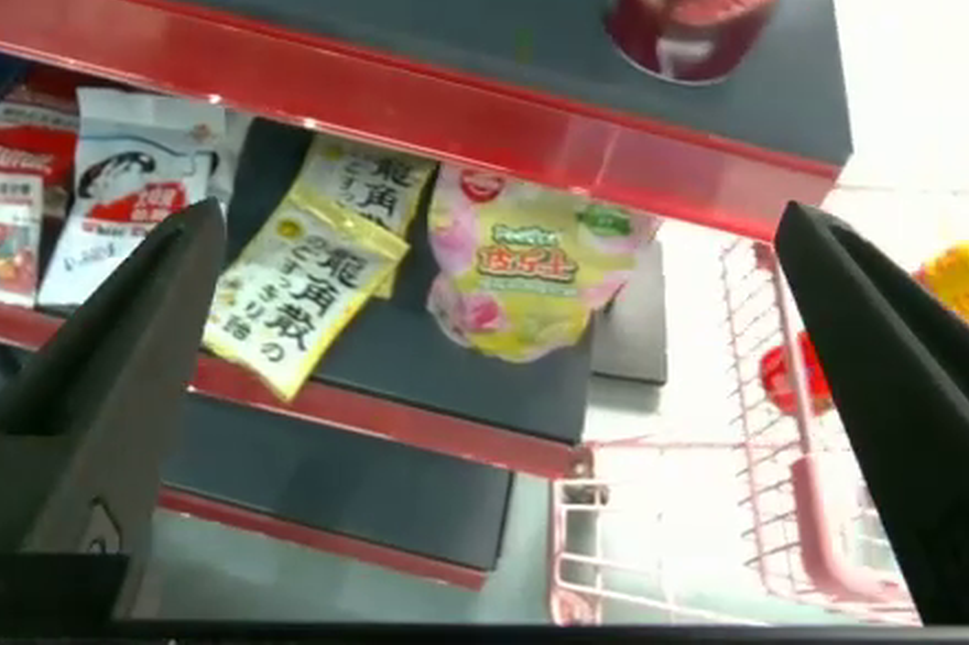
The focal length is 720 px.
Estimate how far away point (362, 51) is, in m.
0.29
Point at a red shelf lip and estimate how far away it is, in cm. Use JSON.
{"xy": [51, 16], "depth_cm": 30.5}
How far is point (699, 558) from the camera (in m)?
1.13
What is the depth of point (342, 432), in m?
1.03
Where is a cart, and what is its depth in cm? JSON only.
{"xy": [813, 531], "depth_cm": 42.9}
